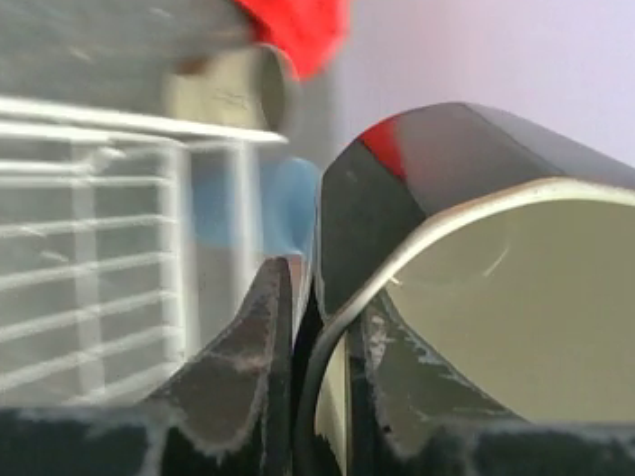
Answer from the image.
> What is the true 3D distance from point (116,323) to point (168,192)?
12.0 centimetres
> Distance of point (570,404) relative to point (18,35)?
41.1 centimetres
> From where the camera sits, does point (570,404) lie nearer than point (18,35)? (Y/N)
Y
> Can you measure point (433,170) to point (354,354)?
3.6 centimetres
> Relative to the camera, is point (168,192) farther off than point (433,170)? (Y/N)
Y
